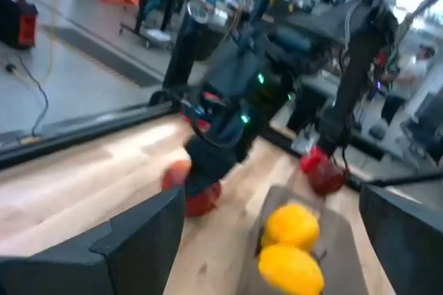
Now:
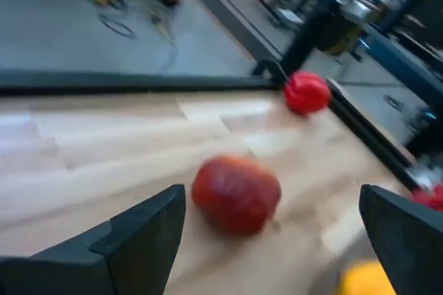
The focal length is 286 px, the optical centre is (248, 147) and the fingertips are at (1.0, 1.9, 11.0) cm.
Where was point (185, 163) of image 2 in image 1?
[129, 189]
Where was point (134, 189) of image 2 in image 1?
[98, 220]
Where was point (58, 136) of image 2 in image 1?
[14, 202]
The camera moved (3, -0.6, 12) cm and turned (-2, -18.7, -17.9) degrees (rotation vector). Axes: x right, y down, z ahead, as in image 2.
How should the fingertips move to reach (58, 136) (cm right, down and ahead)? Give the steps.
In image 1: (14, 202)
Lens distortion: small
Corrected for the turn = (14, 202) rotated by (2, 18.7, 17.9) degrees = (137, 135)
Shift in x = 137 - 58 = 79 px
Pixels from centre = 137 - 248 = -111 px
Depth = (focal length × move right - pixels from centre × move ahead) / shift = (286 × 3 - (-111) × 12) / 79 = (858 - (-1332)) / 79 = 2190 / 79 = 27.7 cm
Right of the camera ≈ -18.7 cm
Down from the camera ≈ -1.0 cm
Offset = (right, down, depth) - fingertips = (-18.7, -1.0, 27.7) - (1.0, 1.9, 11.0) = (-19.7, -2.9, 16.7) cm
Between the fingers? no
